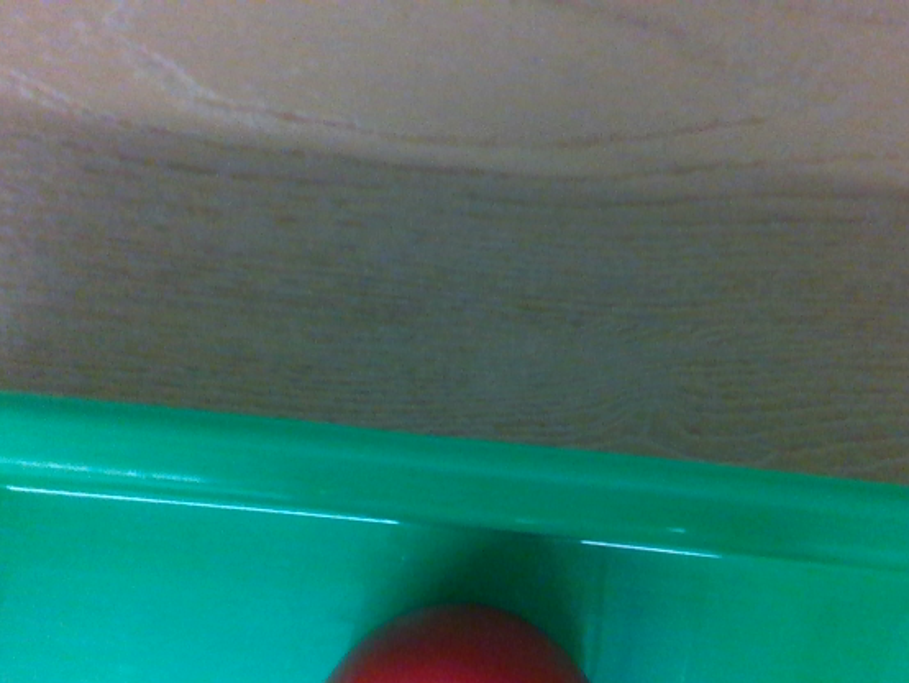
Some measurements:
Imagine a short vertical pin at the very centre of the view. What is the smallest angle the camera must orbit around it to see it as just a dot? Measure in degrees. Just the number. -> 3
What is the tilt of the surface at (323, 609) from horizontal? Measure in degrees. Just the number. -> 1
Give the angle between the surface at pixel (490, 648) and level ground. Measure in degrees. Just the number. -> 74
